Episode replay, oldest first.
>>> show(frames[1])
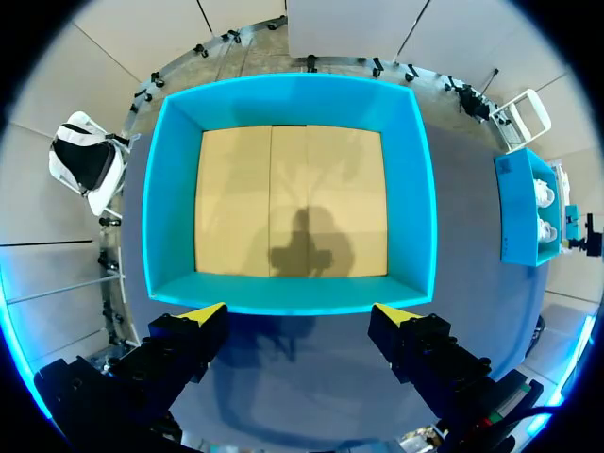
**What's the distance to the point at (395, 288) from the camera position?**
10.0 inches

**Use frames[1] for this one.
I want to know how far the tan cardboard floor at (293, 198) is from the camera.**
13.3 inches

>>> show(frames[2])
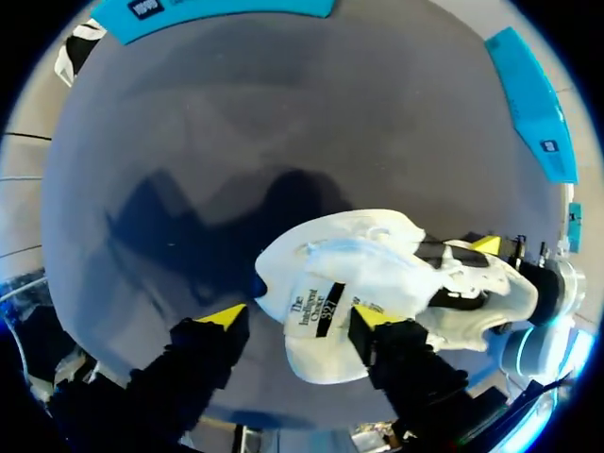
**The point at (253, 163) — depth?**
6.6 inches

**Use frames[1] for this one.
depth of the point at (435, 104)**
44.1 inches

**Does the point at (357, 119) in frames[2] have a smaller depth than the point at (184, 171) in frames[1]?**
yes

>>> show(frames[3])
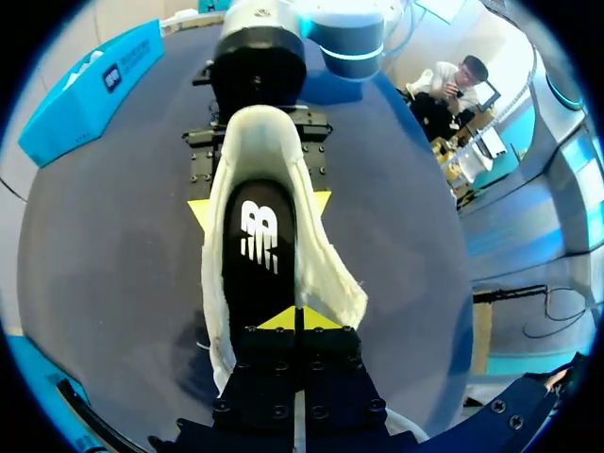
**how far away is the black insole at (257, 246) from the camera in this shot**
5.9 inches

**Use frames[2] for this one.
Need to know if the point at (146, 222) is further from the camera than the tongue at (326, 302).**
yes

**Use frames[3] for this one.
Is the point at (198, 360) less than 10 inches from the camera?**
yes

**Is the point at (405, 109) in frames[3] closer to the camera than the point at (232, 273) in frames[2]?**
no

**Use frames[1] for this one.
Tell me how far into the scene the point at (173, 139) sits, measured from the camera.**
9.6 inches

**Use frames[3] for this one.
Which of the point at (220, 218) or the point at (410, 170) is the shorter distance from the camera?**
the point at (220, 218)

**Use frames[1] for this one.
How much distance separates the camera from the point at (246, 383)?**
13.5 inches

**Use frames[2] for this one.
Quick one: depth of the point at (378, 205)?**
7.0 inches

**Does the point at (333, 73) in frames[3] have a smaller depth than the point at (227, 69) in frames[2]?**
no

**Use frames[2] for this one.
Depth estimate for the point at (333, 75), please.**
6.2 inches

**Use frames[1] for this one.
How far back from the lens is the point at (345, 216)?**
13.3 inches

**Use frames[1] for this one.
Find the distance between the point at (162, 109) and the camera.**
8.0 inches

